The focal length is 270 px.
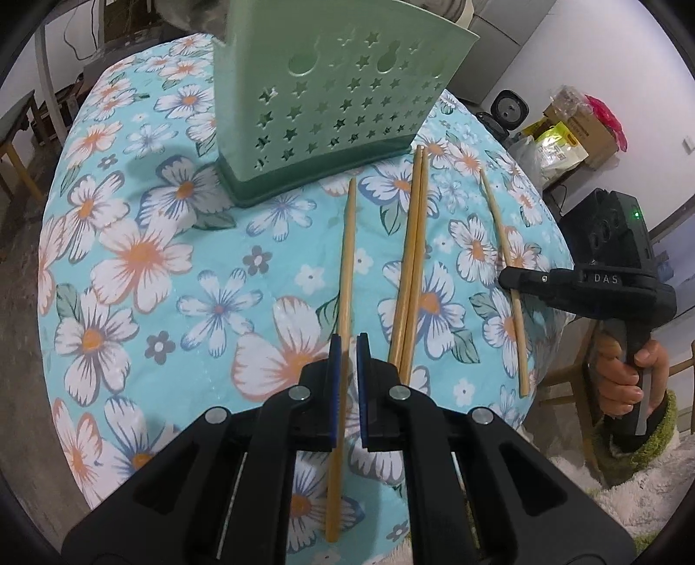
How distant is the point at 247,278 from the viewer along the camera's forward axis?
0.141 metres

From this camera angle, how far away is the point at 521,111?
119.2 centimetres

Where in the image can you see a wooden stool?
(24, 174)

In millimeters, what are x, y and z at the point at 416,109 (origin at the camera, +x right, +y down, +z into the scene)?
(57, -141, 188)

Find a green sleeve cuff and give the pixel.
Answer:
[652,435]

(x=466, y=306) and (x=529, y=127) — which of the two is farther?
(x=529, y=127)

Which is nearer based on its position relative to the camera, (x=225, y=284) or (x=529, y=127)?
(x=225, y=284)

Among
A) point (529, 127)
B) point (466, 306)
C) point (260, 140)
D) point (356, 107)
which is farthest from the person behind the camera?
point (529, 127)

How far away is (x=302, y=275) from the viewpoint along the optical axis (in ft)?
0.499

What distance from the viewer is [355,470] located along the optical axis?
4.49 inches

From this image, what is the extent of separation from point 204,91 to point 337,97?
181 mm

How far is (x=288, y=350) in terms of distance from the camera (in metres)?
0.133

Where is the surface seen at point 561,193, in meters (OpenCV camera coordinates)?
(1.561, -0.612, 1.424)

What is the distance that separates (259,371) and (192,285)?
0.194 ft

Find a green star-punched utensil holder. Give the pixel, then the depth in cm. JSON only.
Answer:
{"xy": [339, 109], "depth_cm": 14.2}

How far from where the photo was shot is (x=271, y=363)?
12.8 centimetres

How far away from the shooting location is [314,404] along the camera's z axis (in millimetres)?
78

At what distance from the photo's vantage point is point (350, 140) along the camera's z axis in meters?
0.180

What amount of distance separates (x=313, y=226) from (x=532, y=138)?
1315mm

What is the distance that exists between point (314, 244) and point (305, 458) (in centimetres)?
12.3
